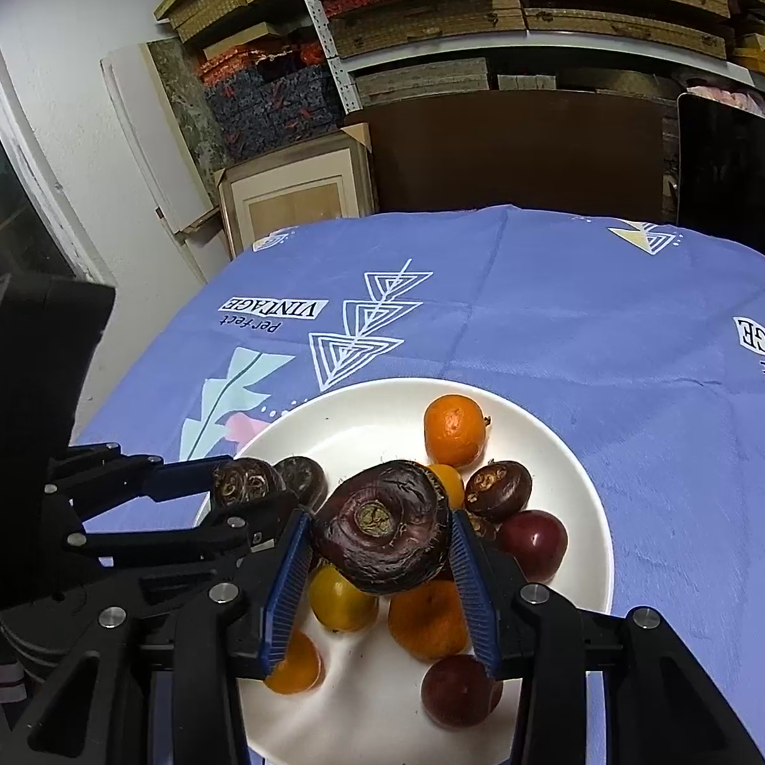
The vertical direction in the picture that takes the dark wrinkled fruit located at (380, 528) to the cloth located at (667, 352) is up.
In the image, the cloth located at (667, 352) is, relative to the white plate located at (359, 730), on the right.
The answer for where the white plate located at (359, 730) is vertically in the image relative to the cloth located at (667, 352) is down.
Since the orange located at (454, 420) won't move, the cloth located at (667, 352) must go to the left in the image to meet it.
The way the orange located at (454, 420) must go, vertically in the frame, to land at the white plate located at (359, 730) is down.
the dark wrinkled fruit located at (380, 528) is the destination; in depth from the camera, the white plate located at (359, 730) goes closer
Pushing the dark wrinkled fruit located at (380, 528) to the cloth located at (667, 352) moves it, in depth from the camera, farther
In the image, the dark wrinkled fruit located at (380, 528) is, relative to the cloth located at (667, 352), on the left.
